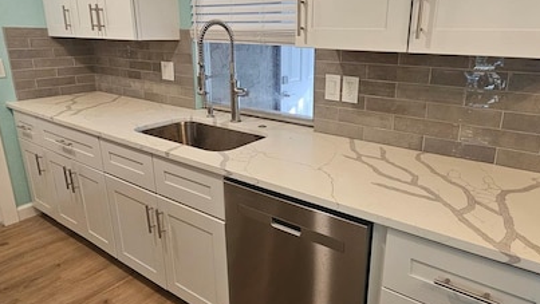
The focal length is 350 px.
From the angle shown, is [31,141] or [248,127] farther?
[31,141]

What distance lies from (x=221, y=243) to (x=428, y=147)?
969 millimetres

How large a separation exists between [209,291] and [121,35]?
1568mm

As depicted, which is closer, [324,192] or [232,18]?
[324,192]

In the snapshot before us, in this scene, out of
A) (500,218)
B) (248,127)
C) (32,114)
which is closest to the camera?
(500,218)

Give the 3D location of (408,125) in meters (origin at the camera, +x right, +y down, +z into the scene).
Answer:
(0.61, -0.12, 1.50)

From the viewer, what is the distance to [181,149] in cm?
160

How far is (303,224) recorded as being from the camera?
3.95 ft

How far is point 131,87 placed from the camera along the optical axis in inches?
108

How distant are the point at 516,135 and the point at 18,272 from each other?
9.08 feet

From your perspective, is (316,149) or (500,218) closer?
(500,218)

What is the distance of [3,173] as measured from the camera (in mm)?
2744

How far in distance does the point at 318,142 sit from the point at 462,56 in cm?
71

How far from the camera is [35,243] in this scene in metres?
2.60

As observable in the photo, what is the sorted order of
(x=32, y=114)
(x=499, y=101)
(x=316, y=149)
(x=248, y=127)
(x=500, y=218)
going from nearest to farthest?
(x=500, y=218)
(x=499, y=101)
(x=316, y=149)
(x=248, y=127)
(x=32, y=114)

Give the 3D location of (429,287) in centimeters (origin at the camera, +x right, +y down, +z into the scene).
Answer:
(46, 38, 99)

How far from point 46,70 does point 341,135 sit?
233 cm

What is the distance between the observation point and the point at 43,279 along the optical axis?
2.24m

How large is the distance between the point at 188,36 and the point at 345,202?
5.44 feet

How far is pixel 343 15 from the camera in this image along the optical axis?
124 centimetres

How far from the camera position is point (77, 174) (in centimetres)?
224

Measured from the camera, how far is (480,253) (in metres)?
0.85

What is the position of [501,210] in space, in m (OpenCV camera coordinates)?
(0.69, 0.17, 1.00)
